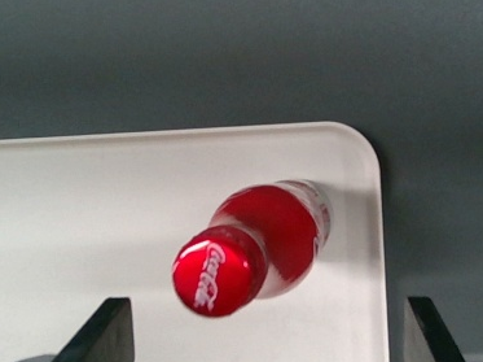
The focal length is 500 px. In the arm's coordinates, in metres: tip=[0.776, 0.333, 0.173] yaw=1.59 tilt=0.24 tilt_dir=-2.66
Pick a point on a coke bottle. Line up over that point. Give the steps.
Coke bottle: at (253, 247)
Going straight down, the gripper lands at: (282, 282)
Offset right in the image: about -0.006 m
Offset up in the image: about 0.017 m
Image right, in the arm's axes = (cos(yaw), sin(yaw)) = (cos(1.59), sin(1.59)) = (-0.019, 1.000)
Image up, in the arm's axes = (-sin(yaw), cos(yaw)) = (-1.000, -0.019)
Move = offset right * image right + offset up * image up = -0.006 * (-0.019, 1.000) + 0.017 * (-1.000, -0.019) = (-0.017, -0.006) m
Target = tip + move = (0.776, 0.333) + (-0.017, -0.006) = (0.759, 0.327) m
Length of the move = sqrt((-0.017)^2 + (-0.006)^2) = 0.018 m
Lined up to begin with (within 0.02 m)? 0.018 < 0.02, so yes
